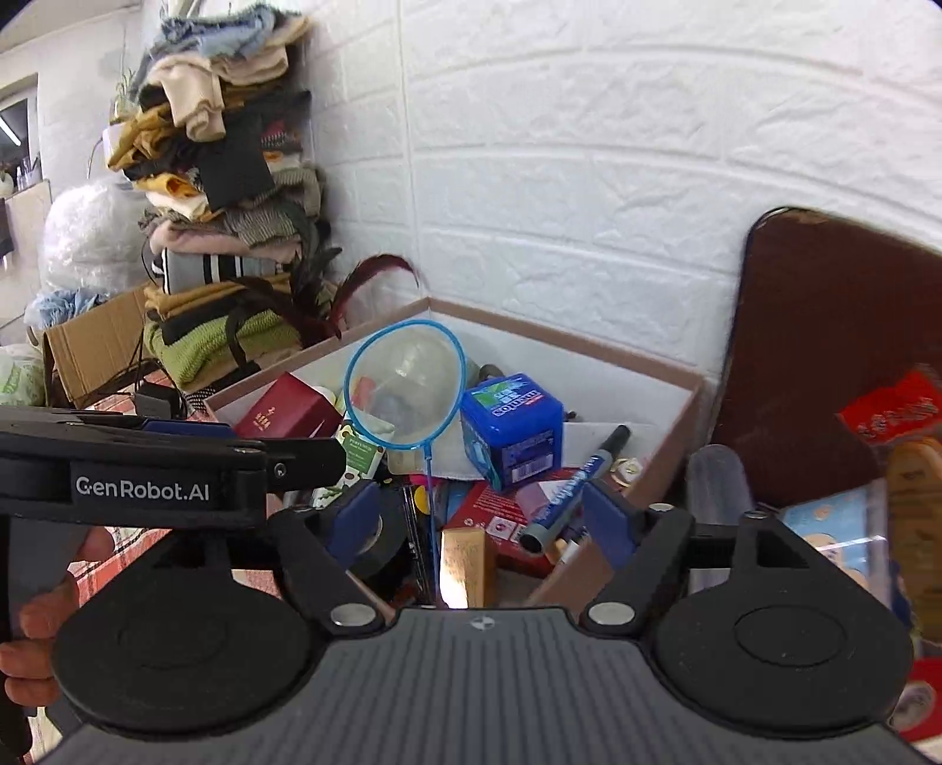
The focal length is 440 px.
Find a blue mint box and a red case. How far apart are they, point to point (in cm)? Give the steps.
Blue mint box: pixel (511, 423), depth ≈ 26.6 cm
Red case: pixel (292, 410), depth ≈ 30.3 cm
Difference across the image ≈ 15.7 cm
Depth difference = 30.3 - 26.6 = 3.7 cm
Straight-line distance = √(difference across the image² + depth difference²) = √(15.7² + 3.7²) = 16.1 cm
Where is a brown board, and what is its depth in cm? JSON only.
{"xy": [839, 309], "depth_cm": 19.6}
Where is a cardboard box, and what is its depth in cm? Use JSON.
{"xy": [610, 383], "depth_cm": 35.0}
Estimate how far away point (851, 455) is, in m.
0.215
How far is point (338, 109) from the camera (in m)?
0.431
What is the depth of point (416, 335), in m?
0.328
